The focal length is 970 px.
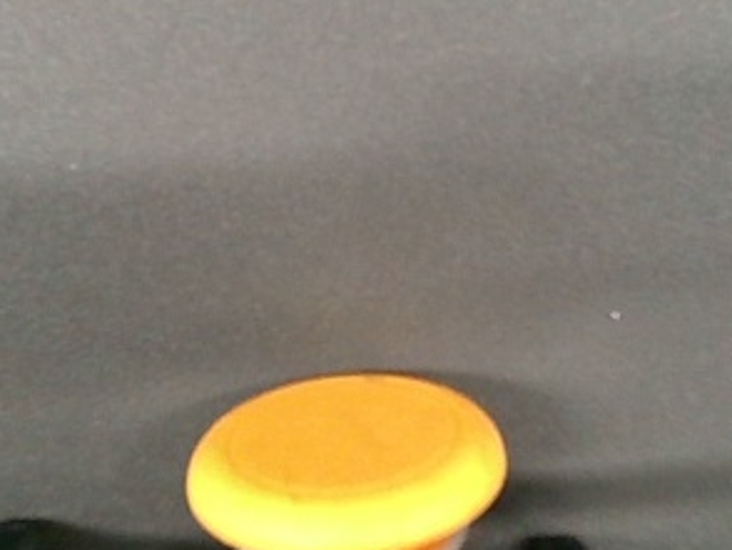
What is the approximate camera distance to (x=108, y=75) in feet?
0.421

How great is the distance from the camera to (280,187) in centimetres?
13.2

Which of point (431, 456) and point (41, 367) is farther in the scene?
point (41, 367)

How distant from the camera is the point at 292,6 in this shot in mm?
125

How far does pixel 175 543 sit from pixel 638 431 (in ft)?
0.230

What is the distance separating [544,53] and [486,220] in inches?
0.92

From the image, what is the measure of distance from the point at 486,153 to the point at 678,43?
0.028 meters

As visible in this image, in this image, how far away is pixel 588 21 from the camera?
125 mm

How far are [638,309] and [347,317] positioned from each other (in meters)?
0.040

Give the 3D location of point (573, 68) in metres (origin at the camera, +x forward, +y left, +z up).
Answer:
(0.126, -0.027, 0.027)

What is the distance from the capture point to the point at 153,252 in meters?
0.135

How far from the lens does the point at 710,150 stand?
0.422 feet

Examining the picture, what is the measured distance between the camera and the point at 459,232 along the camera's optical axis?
0.133 m

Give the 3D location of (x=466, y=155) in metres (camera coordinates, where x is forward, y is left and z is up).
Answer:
(0.130, -0.013, 0.016)

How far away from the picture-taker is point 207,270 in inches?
5.31

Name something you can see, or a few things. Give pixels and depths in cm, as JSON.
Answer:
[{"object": "yellow-capped button", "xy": [344, 484], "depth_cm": 11.5}]

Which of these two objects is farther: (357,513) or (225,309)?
(225,309)
